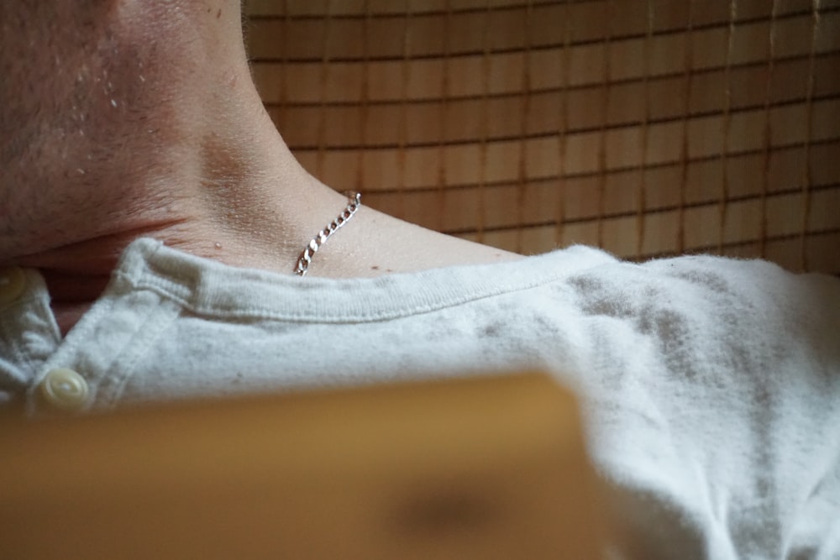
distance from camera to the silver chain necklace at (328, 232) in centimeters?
56.9 centimeters
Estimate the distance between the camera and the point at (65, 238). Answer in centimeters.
52.7 centimeters
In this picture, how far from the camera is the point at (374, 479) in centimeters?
34.8 centimeters
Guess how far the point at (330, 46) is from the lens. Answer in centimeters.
75.0 centimeters
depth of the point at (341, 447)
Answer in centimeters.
34.5 centimeters
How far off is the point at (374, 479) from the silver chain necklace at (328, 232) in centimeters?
23.4 centimeters
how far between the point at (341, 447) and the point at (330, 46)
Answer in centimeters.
44.5 centimeters
